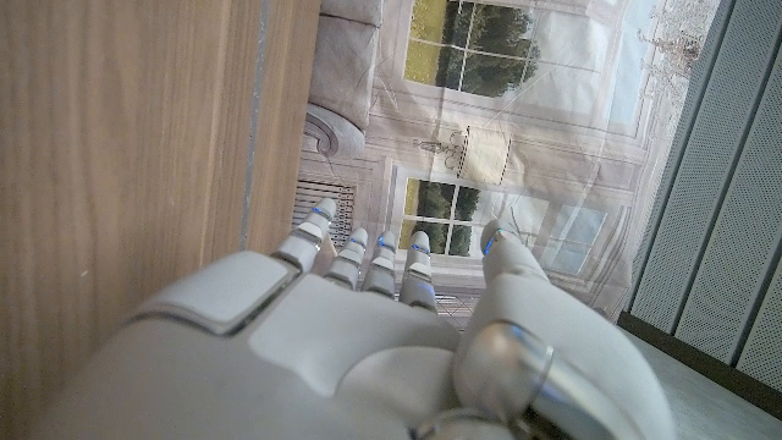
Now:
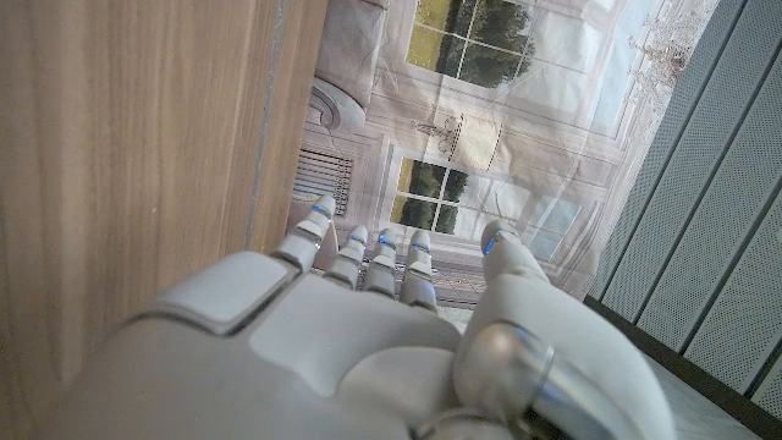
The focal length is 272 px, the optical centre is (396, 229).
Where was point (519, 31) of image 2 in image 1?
[521, 35]
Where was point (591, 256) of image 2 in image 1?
[624, 266]
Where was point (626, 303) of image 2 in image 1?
[658, 313]
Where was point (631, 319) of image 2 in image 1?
[667, 330]
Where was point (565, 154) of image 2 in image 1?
[583, 159]
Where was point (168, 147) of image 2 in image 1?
[102, 184]
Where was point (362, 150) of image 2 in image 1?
[364, 175]
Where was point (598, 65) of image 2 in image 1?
[608, 62]
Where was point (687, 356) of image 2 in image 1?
[740, 367]
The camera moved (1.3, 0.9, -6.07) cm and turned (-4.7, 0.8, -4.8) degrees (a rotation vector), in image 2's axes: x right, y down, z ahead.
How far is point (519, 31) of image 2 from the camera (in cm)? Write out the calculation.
In image 1: (521, 35)
Lens distortion: small, but non-square pixels can throw off triangulation
Depth by eye ≈ 59.2 cm
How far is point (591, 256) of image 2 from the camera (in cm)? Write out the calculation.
In image 1: (624, 266)
Lens distortion: small
Corrected for the turn = (624, 266) rotated by (4.7, -0.8, 4.8) degrees = (612, 262)
Disparity in x = 612 - 591 = 21 px
Pixels from centre = 612 - 396 = 216 px
Depth = (focal length × move right - pixels from centre × move ahead) / disparity = (272 × 1.3 - 216 × (-6.07)) / 21 = (353.6 - (-1311.12)) / 21 = 1664.72 / 21 = 79.3 cm
